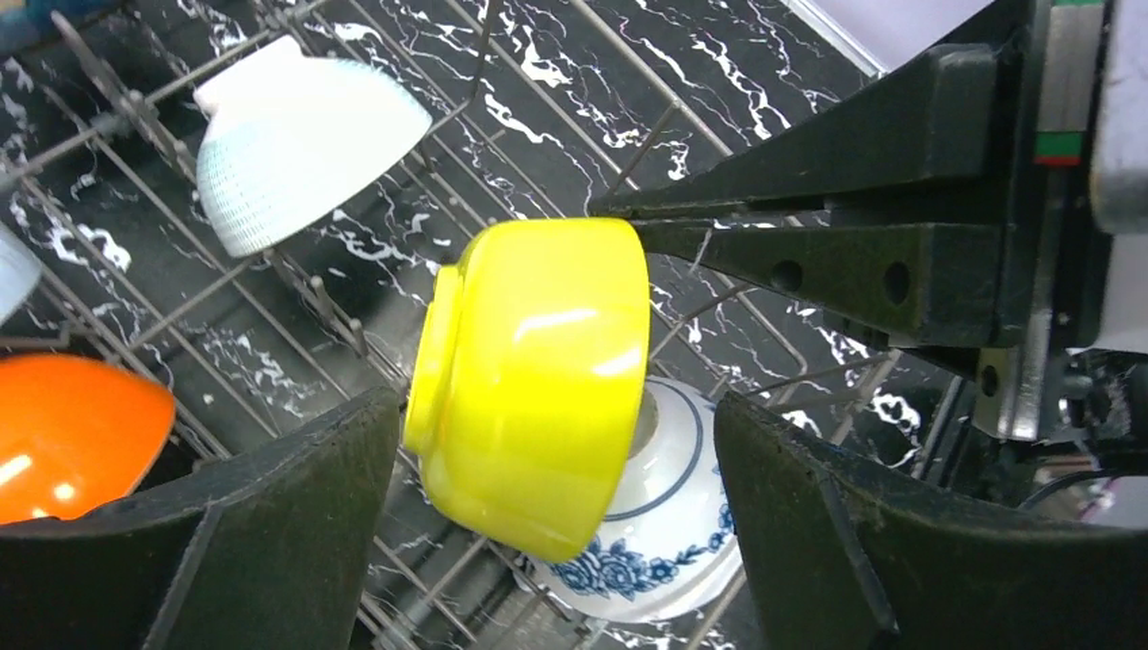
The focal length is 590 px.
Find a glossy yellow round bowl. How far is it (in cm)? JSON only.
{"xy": [528, 379], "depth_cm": 14.3}
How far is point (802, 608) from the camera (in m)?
0.096
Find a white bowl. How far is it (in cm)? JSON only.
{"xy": [317, 125], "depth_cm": 22.8}
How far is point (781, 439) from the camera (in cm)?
10.6
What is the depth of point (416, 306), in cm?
37.4
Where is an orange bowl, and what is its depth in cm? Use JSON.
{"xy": [85, 413], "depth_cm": 21.6}
